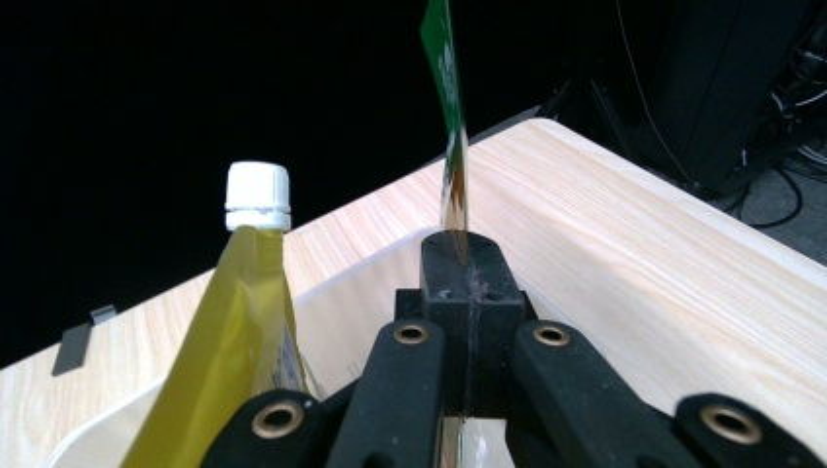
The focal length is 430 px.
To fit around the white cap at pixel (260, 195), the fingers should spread 19 millimetres.
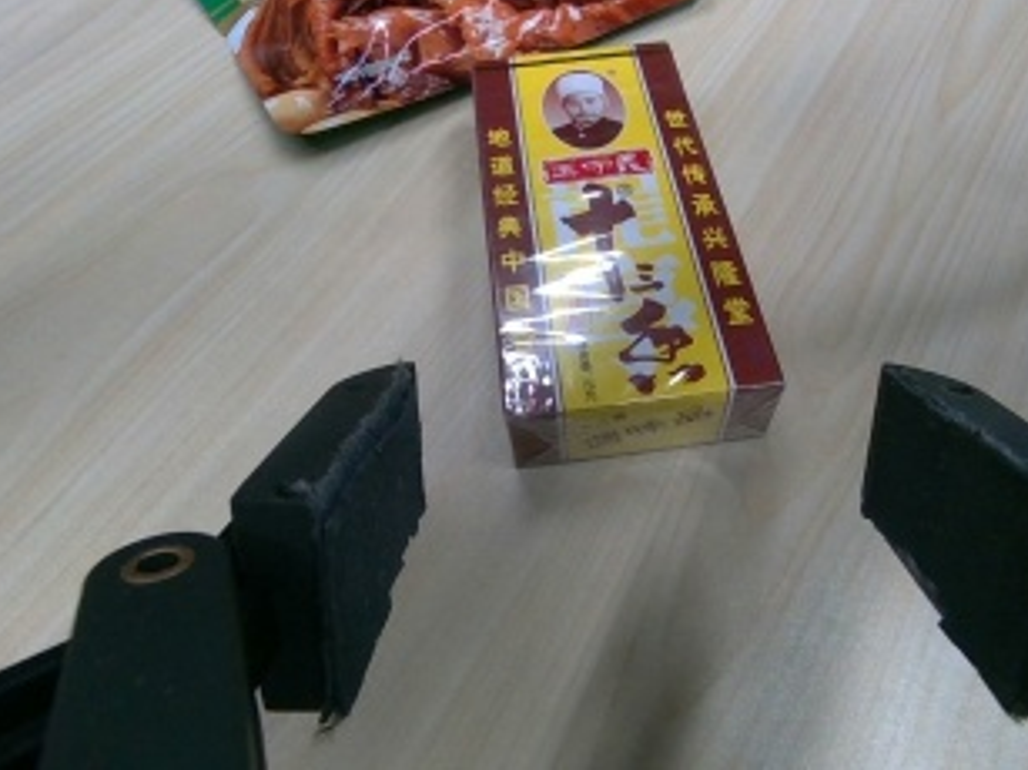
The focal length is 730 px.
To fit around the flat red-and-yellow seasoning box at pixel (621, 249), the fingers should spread 58 millimetres.
